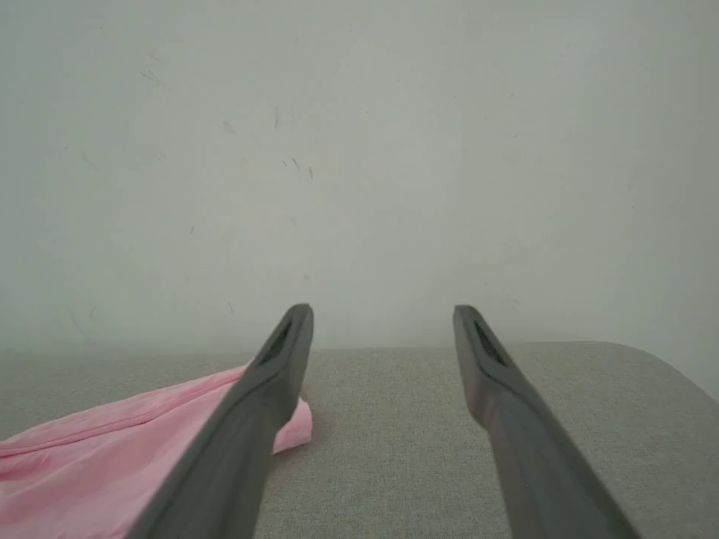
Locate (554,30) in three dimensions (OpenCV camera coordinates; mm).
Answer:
(218, -269, 393)

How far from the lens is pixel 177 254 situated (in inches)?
21.59

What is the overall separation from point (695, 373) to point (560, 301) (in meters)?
0.287

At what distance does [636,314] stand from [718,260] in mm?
132

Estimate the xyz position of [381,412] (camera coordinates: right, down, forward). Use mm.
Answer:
(20, 128, 329)

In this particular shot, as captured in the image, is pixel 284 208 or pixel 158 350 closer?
pixel 284 208

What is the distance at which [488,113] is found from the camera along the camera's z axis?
432 millimetres

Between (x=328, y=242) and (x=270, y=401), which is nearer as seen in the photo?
(x=270, y=401)

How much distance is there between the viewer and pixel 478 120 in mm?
437

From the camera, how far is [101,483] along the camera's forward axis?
0.256m

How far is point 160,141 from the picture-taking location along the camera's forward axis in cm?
48.0

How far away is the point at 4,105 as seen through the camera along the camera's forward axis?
479 millimetres

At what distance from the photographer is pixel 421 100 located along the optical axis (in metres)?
0.434

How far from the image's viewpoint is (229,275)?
558 millimetres

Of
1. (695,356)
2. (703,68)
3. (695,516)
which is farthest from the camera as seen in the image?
(695,356)

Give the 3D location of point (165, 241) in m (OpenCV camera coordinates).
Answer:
(-0.275, -0.040, 0.541)

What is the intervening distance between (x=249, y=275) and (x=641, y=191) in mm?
551

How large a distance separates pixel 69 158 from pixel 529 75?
59.1cm

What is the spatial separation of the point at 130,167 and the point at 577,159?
22.66 inches

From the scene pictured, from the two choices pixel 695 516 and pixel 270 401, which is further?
pixel 695 516

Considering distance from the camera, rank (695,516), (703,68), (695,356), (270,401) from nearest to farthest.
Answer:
(270,401) < (695,516) < (703,68) < (695,356)

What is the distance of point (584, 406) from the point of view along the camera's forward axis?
32.2 centimetres

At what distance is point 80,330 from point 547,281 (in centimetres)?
74.5
